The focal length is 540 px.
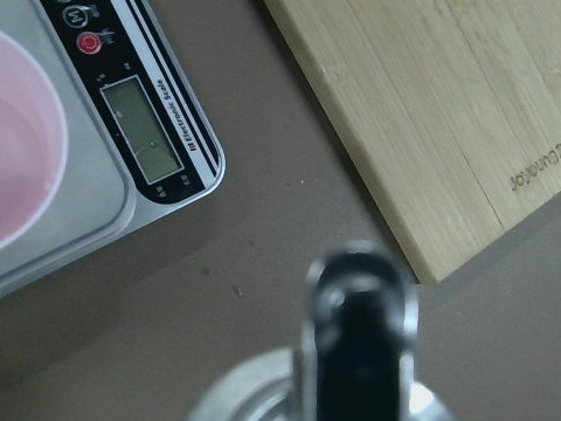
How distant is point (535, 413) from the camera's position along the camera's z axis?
370 mm

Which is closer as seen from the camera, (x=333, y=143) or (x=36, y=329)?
(x=36, y=329)

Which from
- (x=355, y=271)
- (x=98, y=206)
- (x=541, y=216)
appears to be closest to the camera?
(x=355, y=271)

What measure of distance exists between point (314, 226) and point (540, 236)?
173 mm

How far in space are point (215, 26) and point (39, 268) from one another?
0.174 m

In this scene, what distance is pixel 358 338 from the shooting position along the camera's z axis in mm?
132

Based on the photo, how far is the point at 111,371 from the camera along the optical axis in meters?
0.275

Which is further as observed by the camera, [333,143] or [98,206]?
[333,143]

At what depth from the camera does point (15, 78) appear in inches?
7.11

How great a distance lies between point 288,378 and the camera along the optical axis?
23.5cm

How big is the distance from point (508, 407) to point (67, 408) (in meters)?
0.279

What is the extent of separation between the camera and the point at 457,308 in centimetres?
35.7

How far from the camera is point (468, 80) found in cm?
36.3

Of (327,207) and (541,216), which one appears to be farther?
(541,216)

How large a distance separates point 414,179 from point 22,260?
8.91 inches

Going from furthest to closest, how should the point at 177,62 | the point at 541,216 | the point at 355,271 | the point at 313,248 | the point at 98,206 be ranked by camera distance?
the point at 541,216, the point at 313,248, the point at 177,62, the point at 98,206, the point at 355,271

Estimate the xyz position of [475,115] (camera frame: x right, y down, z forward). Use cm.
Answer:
(12.6, -6.2, 36.1)

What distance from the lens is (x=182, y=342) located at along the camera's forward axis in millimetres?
290

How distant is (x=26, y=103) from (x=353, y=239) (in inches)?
8.11

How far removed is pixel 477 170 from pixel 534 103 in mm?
70

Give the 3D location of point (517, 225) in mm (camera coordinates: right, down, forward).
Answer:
(164, 10, 384)

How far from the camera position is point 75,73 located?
0.256 m

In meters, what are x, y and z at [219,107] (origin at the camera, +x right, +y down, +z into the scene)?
(-0.036, -0.060, 0.316)
